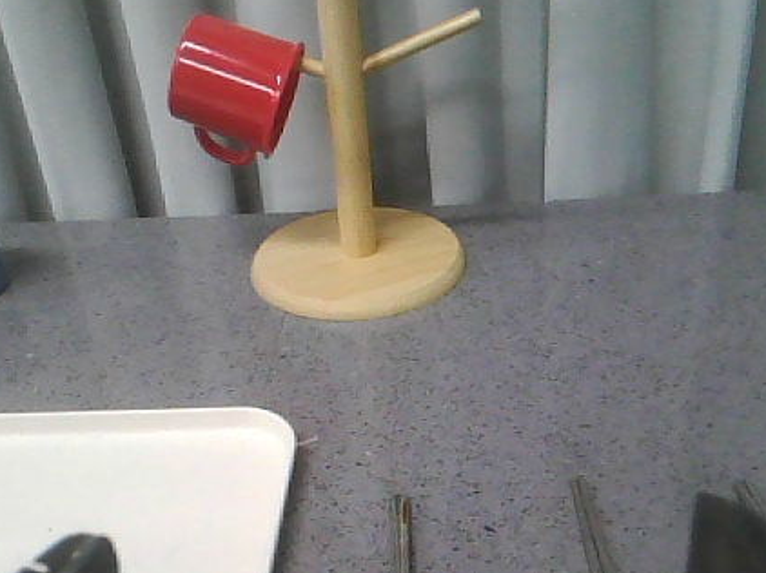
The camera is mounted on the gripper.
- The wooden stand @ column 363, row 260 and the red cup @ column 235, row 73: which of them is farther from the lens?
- the wooden stand
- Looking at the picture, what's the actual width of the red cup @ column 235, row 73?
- 71 millimetres
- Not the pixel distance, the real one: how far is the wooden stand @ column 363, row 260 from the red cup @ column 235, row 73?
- 152 millimetres
